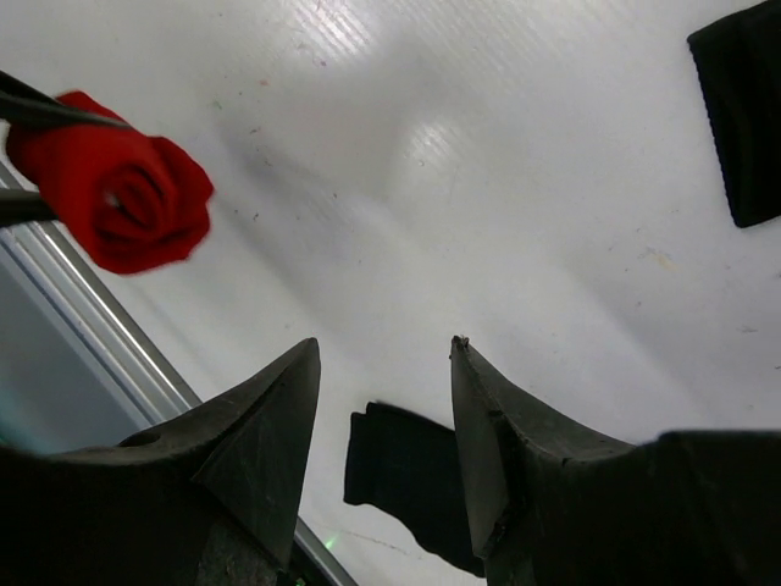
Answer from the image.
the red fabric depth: 7 in
